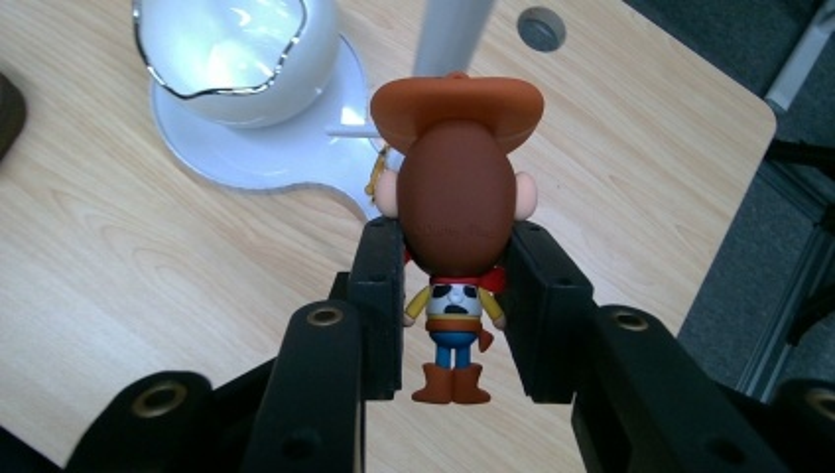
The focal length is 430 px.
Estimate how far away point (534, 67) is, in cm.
40.0
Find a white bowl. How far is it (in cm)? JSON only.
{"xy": [239, 56], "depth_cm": 34.5}
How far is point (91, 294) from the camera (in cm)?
31.0
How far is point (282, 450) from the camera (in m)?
0.047
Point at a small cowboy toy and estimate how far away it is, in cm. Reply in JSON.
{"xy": [453, 119], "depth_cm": 10.1}
